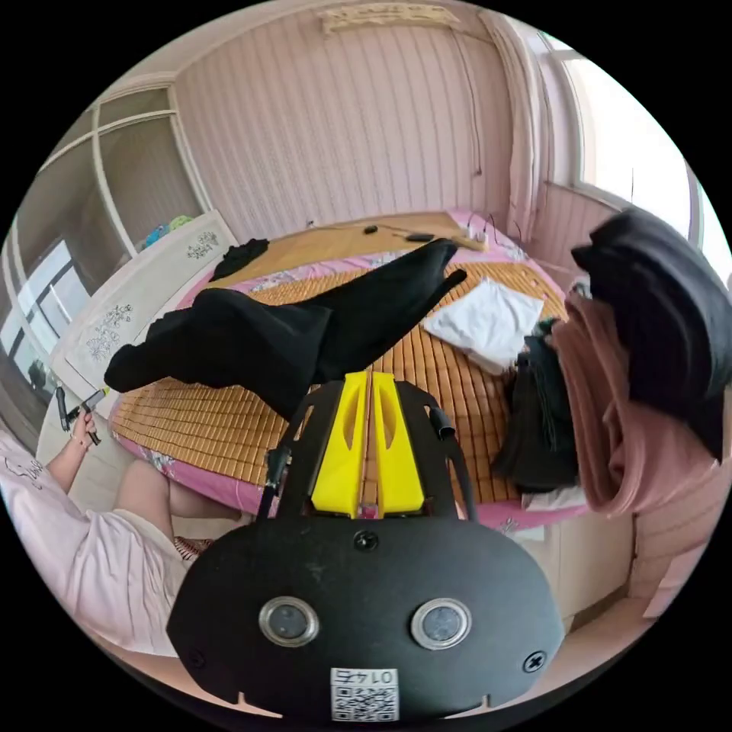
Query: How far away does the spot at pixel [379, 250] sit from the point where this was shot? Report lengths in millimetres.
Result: 1004 millimetres
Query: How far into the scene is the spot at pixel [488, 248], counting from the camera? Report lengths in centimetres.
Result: 85 centimetres
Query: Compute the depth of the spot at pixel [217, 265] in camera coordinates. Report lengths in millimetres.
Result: 1416 millimetres
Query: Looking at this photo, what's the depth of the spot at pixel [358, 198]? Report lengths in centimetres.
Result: 145 centimetres
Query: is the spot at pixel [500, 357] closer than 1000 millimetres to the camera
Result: yes
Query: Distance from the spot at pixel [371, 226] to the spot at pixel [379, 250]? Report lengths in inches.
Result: 17 inches
